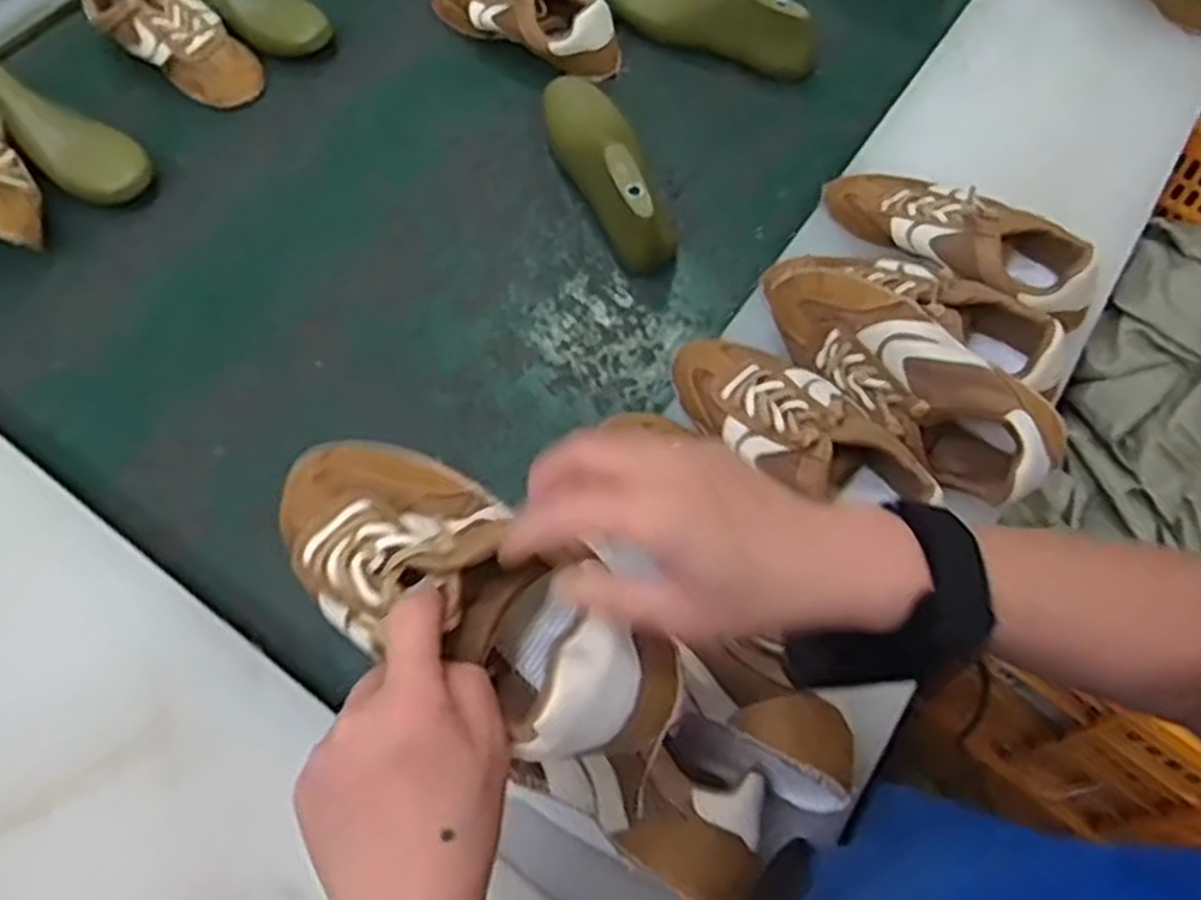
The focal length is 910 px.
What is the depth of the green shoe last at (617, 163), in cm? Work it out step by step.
Edge pixels: (552, 79), (666, 267)
Actual span across the line of sight ~ 20.0 cm
Apparent span = sqrt((666 - 552)**2 + (267 - 79)**2) = 220 px
Depth = focal length * actual span / apparent span = 910 * 20.0 / 220 = 82.7 cm
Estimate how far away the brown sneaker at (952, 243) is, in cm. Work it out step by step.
Edge pixels: (833, 180), (1093, 295)
Actual span across the line of sight ~ 22.9 cm
Apparent span = sqrt((1093 - 833)**2 + (295 - 180)**2) = 284 px
Depth = focal length * actual span / apparent span = 910 * 22.9 / 284 = 73.4 cm
